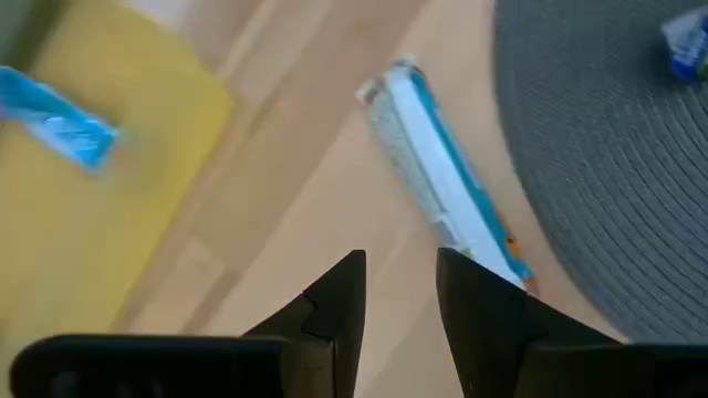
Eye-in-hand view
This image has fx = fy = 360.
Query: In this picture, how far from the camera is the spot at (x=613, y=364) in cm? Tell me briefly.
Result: Roughly 3.7 cm.
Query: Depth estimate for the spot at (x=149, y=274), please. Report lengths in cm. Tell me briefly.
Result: I'd say 22.6 cm.
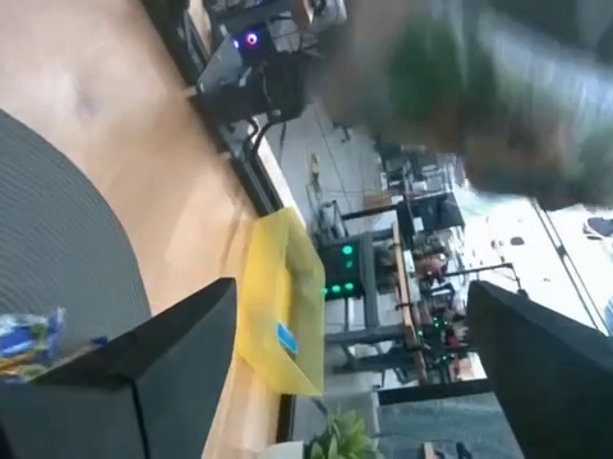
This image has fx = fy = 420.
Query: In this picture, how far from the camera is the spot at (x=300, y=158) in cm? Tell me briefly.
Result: Roughly 412.3 cm.
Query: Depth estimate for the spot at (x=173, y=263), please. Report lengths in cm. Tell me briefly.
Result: I'd say 45.2 cm.
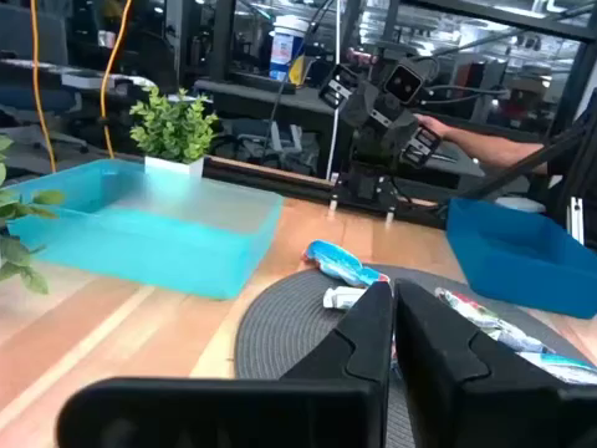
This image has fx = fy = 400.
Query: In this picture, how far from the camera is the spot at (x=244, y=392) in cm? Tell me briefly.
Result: Roughly 3.6 cm.
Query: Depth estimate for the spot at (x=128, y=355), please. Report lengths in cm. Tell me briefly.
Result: I'd say 33.4 cm.
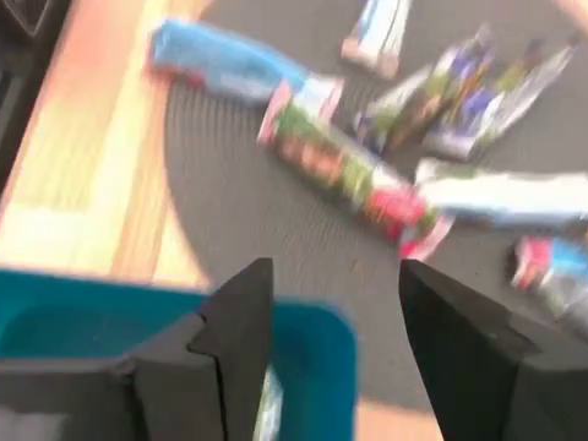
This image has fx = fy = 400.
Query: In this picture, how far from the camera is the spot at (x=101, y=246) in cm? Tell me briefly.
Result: Roughly 23.2 cm.
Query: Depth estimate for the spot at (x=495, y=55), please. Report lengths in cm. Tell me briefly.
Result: I'd say 30.8 cm.
